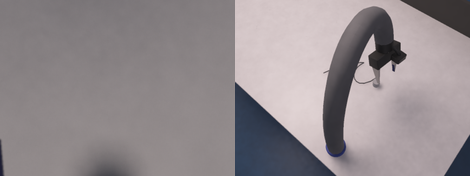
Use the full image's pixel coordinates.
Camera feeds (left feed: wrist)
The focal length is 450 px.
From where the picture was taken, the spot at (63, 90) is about 0.282 m away.
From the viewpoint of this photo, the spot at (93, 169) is 0.282 m away.
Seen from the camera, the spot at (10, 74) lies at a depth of 0.280 m.
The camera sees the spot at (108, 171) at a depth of 0.283 m.
